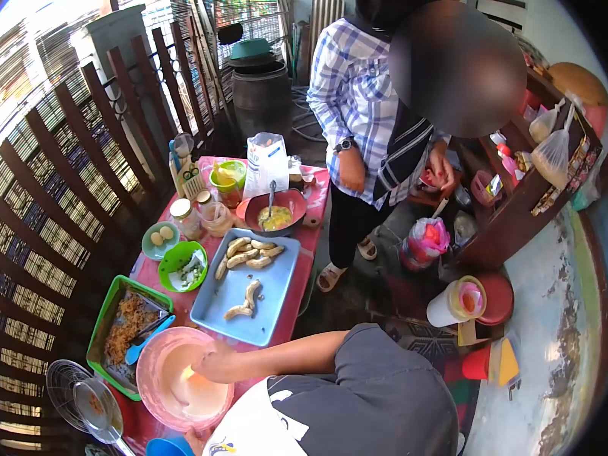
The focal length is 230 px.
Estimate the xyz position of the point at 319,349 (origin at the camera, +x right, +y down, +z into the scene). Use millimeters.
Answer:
(28, 196, 340)

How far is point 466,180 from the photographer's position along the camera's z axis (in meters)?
1.344

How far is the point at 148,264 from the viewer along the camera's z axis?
2.157 feet

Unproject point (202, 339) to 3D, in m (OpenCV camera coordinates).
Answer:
(-0.221, 0.250, 0.442)

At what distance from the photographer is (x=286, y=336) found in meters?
0.550

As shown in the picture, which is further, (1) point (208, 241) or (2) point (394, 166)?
(1) point (208, 241)

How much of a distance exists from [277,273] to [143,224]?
104.3cm

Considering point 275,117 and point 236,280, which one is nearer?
point 236,280

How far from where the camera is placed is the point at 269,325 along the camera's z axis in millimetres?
562

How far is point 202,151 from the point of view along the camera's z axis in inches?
63.36

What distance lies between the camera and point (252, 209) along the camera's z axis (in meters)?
0.714

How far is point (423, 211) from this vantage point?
1.638 m

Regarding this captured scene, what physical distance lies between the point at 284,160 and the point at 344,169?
0.625 feet

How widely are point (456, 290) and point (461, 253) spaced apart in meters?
0.232

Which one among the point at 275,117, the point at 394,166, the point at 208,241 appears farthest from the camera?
the point at 275,117

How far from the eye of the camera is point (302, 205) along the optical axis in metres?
0.675

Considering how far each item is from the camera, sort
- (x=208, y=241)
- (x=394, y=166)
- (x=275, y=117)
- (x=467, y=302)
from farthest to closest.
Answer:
(x=275, y=117) → (x=467, y=302) → (x=208, y=241) → (x=394, y=166)

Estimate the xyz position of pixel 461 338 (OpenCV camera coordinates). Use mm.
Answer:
(1019, 682, 1107)

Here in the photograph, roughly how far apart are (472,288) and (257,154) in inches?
48.99

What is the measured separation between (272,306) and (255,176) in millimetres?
398

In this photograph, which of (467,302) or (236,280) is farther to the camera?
(467,302)

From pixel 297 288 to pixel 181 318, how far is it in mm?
367

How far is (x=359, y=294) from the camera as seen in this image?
133.3 centimetres
